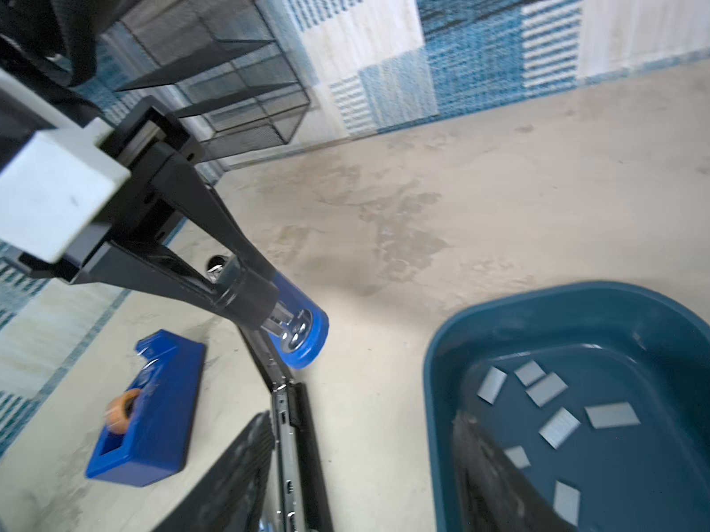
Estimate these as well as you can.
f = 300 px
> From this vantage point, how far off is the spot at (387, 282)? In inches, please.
It's roughly 14.4 inches from the lens.
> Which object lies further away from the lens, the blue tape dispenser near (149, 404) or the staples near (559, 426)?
The blue tape dispenser, I'd say.
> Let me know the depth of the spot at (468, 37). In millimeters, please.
That's 454 millimeters.
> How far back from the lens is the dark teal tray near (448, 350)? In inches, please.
Looks like 9.3 inches.
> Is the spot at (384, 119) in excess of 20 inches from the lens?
yep
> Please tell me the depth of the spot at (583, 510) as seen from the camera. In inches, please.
Around 7.4 inches.
